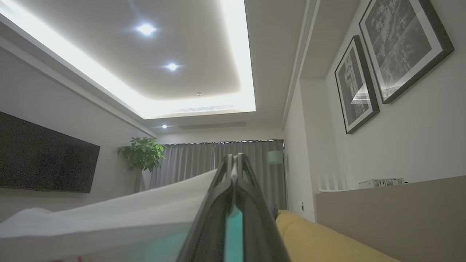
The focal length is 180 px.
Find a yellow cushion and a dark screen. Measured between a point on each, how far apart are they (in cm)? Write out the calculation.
Yellow cushion: at (327, 236), depth ≈ 79.2 cm
Dark screen: at (44, 160), depth ≈ 200.2 cm
Difference in the image plane ≈ 263.9 cm
Depth difference = 200.2 - 79.2 = 121.0 cm
Straight-line distance = √(difference in the image plane² + depth difference²) = √(263.9² + 121.0²) = 290.3 cm
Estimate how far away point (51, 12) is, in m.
1.667
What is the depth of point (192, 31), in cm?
189.0
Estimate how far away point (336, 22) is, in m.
1.368
